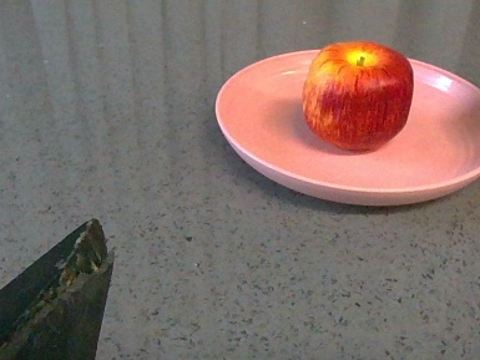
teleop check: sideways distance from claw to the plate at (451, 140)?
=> It comes to 12.3 cm right.
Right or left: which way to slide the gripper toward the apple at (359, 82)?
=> I'm going with right.
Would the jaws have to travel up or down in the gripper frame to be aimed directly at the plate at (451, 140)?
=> Shift down.
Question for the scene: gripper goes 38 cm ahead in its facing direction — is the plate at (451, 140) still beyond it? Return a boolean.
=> false
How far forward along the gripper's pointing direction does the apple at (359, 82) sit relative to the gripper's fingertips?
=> I'd say 18.8 cm.
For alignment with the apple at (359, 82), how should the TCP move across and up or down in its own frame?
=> Go 4.9 cm right and 5.8 cm down.
